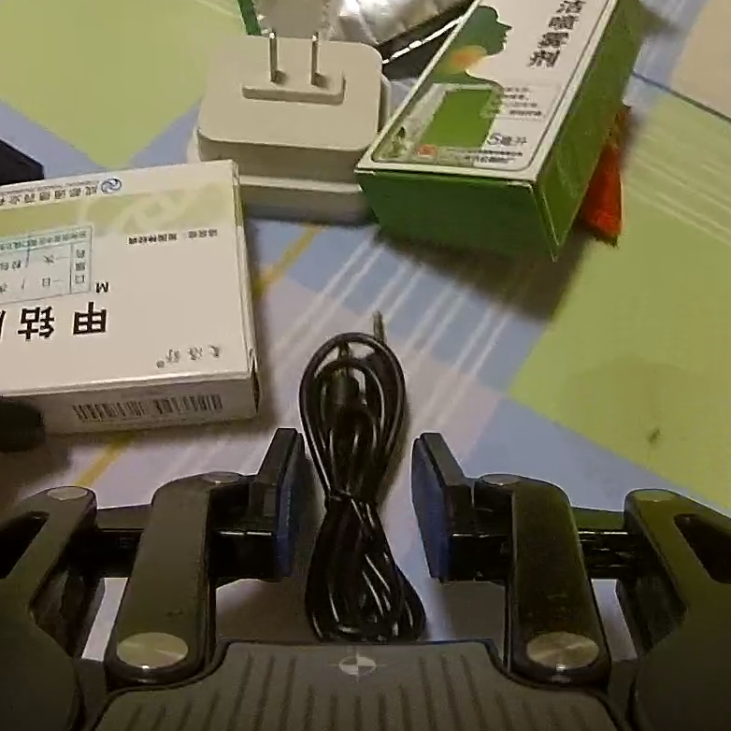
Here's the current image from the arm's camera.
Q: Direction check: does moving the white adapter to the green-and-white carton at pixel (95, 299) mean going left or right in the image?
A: left
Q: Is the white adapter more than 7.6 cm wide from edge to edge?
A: no
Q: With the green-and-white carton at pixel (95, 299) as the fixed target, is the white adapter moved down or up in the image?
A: down
